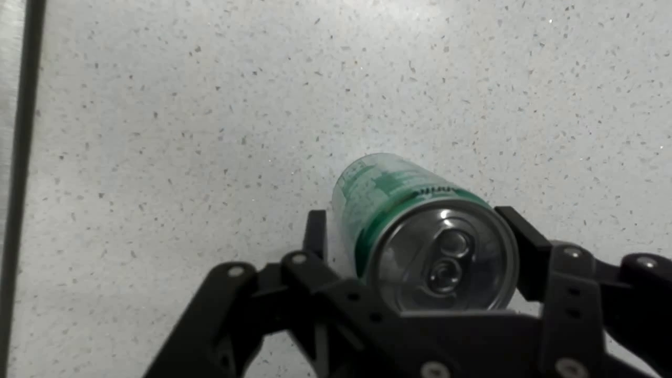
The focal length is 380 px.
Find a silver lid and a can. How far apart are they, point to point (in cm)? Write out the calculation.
Silver lid: at (444, 261), depth ≈ 13.9 cm
Can: at (430, 240), depth ≈ 13.7 cm
Offset across the image ≈ 1.0 cm
Depth offset = 13.9 − 13.7 = 0.2 cm
Straight-line distance = √(offset across the image² + depth offset²) = √(1.0² + 0.2²) = 1.0 cm
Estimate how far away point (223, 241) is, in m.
0.224
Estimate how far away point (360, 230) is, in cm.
14.6
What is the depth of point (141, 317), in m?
0.228
